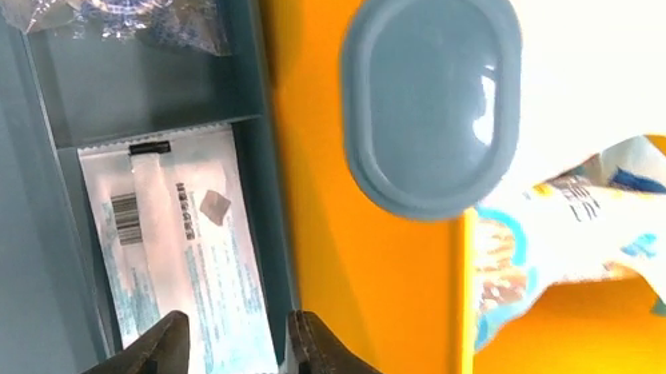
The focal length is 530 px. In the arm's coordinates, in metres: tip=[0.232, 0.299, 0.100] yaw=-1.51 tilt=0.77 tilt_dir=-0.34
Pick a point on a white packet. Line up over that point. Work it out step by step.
White packet: pixel (167, 209)
Where the gripper would land: (183, 275)
Gap right in the image ≈ -0.005 m
Gap up in the image ≈ 0.025 m
Image right, in the arm's axes = (cos(yaw), sin(yaw)) = (cos(-1.51), sin(-1.51)) = (0.061, -0.998)
Image up, in the arm's axes = (-sin(yaw), cos(yaw)) = (0.998, 0.061)
Move = gap right * image right + gap up * image up = -0.005 * (0.061, -0.998) + 0.025 * (0.998, 0.061) = (0.025, 0.007) m
Target = tip + move = (0.232, 0.299) + (0.025, 0.007) = (0.257, 0.306) m
Distance to move = sqrt(0.025^2 + 0.007^2) = 0.026 m
Lined up already (within 0.02 m)? 0.026 >= 0.02, so no
